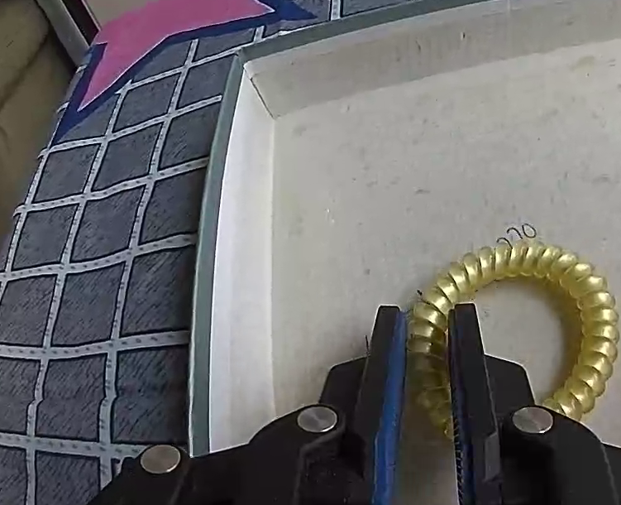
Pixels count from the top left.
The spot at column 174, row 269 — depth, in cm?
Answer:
I'd say 18.6 centimetres.
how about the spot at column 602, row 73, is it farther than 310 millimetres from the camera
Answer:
No.
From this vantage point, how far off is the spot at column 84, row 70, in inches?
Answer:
The depth is 12.0 inches.
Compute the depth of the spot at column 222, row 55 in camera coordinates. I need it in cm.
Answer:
25.5 centimetres, roughly.
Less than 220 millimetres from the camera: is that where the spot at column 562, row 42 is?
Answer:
Yes.
